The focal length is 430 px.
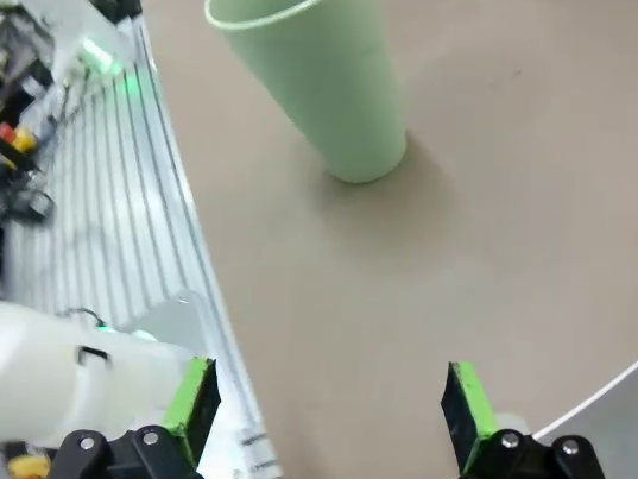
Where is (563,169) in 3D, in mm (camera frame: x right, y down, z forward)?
(157, -45, 245)

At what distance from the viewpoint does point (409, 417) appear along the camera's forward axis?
9.14 inches

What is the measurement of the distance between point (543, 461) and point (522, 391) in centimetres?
13.9

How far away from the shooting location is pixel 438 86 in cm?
31.1

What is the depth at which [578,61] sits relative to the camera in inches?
10.41

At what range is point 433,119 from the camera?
302 mm

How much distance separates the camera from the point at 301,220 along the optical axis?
12.61 inches

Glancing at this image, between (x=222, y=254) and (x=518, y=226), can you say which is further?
(x=222, y=254)

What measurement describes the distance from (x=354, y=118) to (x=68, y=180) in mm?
581

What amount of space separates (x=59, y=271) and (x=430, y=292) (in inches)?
20.35

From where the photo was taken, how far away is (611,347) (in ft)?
0.645

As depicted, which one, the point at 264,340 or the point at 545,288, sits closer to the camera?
the point at 545,288

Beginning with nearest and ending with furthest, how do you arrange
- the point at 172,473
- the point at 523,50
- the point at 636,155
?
the point at 172,473 → the point at 636,155 → the point at 523,50

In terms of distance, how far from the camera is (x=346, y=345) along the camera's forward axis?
0.267 meters

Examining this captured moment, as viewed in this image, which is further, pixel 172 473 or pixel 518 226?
pixel 518 226

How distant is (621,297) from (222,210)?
0.301m

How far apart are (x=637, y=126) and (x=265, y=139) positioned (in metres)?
0.298

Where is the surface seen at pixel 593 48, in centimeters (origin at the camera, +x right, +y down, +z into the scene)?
(21.1, -14.5, 26.1)

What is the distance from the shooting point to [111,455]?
8.6cm

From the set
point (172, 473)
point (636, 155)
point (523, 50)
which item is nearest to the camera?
point (172, 473)

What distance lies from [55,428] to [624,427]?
0.345m

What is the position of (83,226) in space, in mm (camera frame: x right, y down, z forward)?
(-336, -19, 559)

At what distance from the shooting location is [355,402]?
0.819 ft
